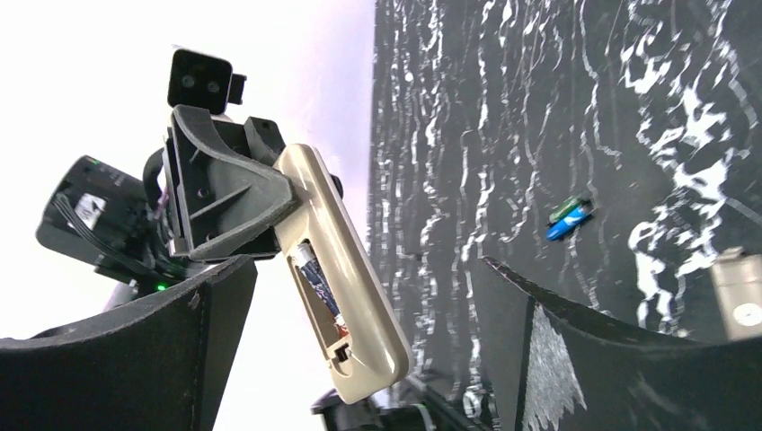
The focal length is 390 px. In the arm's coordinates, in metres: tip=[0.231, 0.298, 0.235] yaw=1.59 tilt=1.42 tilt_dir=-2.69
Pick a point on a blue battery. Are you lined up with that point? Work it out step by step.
Blue battery: pixel (575, 217)
Where the gripper would land, going straight down: (715, 278)
Error right in the picture: about -0.084 m
Error up in the picture: about 0.056 m
Picture right, in the arm's axes = (cos(yaw), sin(yaw)) = (cos(1.59), sin(1.59)) = (-0.019, 1.000)
Picture up, in the arm's axes = (-sin(yaw), cos(yaw)) = (-1.000, -0.019)
Move = error right * picture right + error up * picture up = -0.084 * (-0.019, 1.000) + 0.056 * (-1.000, -0.019) = (-0.054, -0.085) m
Target = tip + move = (0.231, 0.298) + (-0.054, -0.085) = (0.177, 0.213) m
Length of the move = sqrt((-0.054)^2 + (-0.085)^2) = 0.101 m
Lined up (within 0.02 m)? 0.101 >= 0.02, so no
